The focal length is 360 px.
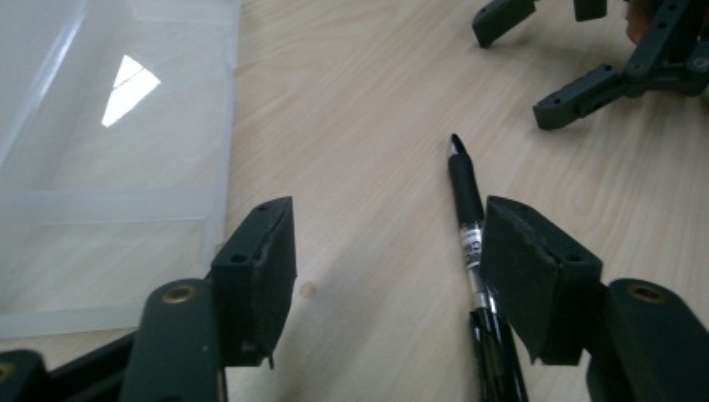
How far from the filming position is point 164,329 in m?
0.057

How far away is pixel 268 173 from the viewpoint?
162 mm

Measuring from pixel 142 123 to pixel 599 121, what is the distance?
254 mm

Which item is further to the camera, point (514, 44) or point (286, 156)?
point (514, 44)

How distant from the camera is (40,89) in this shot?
0.503 feet

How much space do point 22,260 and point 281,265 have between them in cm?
10.7

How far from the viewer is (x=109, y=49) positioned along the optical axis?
0.192 m

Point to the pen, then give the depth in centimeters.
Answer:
[465, 188], 16.1 centimeters

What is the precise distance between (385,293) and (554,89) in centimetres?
18.5

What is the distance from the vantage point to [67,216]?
135 mm

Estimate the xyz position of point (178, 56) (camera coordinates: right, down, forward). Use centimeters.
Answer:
(-9.7, -7.9, 19.7)

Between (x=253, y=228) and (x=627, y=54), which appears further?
(x=627, y=54)

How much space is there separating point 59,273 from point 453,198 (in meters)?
0.158

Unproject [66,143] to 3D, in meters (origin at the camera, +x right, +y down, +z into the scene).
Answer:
(-0.125, -0.025, 0.156)

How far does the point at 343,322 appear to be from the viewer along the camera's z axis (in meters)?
0.130

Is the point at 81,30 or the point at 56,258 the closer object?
the point at 56,258

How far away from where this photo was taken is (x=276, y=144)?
17.3 cm

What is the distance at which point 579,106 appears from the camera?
185 millimetres
